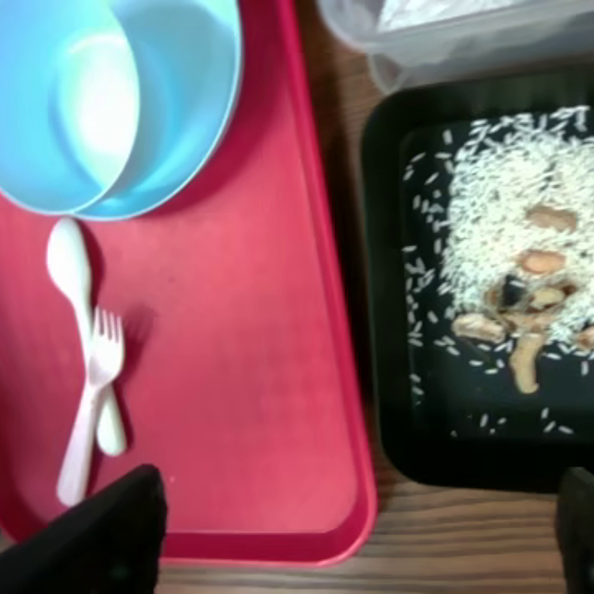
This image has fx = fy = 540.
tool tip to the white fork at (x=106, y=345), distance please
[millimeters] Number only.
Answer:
290
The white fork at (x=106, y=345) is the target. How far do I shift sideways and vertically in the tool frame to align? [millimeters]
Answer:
left: 161, then down: 97
